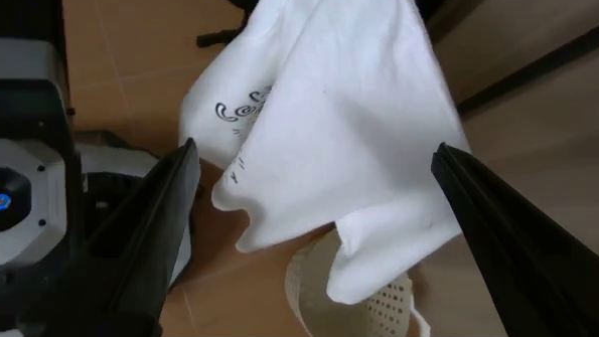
(1) Which is further off, the point at <463, 97> or the point at <166, 23>?
Solution: The point at <166, 23>
(2) Checking: how far is the point at <226, 325> from my camera right now? Give it in cm. A rough figure will do.
Solution: 116 cm
(3) Which one is less deep in the scene, the point at <242, 291> or the point at <4, 259>?
Solution: The point at <4, 259>
